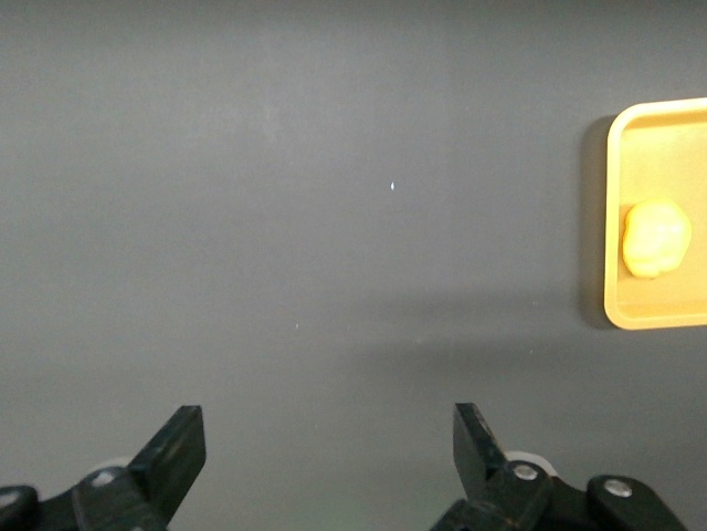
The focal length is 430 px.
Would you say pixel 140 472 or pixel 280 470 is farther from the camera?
pixel 280 470

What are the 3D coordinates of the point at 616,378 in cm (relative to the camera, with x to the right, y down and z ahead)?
(34.1, 14.2, 55.7)

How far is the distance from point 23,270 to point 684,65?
2.782 ft

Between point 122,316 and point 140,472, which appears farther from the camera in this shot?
point 122,316

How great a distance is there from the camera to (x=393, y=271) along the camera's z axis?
21.31 inches

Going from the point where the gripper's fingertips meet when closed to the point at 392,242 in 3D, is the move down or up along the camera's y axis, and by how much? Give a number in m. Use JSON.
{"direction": "up", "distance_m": 0.096}

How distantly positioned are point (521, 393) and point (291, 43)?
1.718 ft

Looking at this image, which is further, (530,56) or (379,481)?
(379,481)

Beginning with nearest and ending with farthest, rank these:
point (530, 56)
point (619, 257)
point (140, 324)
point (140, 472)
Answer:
1. point (140, 472)
2. point (530, 56)
3. point (619, 257)
4. point (140, 324)

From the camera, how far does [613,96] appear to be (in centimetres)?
49.9

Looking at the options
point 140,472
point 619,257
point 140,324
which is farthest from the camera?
point 140,324

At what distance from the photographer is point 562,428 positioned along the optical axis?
0.571 meters

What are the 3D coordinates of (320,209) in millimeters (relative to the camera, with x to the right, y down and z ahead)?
(-45, -75, 530)

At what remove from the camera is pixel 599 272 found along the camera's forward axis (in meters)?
0.535

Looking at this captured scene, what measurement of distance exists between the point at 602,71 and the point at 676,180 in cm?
16.0

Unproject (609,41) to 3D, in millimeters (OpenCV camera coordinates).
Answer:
(291, -263, 489)

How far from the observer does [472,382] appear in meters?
0.563

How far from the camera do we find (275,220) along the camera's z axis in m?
0.534

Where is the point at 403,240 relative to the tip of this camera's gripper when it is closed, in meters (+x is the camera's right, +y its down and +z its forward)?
(0.069, -0.099, 0.370)

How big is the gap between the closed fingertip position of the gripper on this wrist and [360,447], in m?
0.456

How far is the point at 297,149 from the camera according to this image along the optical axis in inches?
20.42

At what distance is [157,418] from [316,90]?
1.577 feet

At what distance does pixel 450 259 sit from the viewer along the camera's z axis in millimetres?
536

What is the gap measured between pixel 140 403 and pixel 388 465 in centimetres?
34.9

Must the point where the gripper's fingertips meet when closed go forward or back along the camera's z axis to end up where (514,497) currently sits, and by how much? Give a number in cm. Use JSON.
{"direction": "back", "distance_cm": 6.8}

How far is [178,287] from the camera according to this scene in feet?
1.810

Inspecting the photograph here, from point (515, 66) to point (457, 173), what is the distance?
0.448ft
